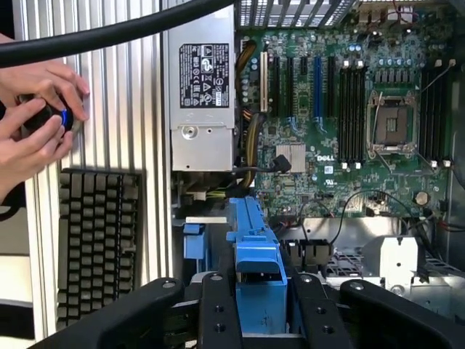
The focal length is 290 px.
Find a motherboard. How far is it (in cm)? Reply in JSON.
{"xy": [354, 94], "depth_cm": 43.3}
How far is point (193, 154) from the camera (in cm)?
29.9
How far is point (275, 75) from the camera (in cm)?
42.8
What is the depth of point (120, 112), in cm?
46.3
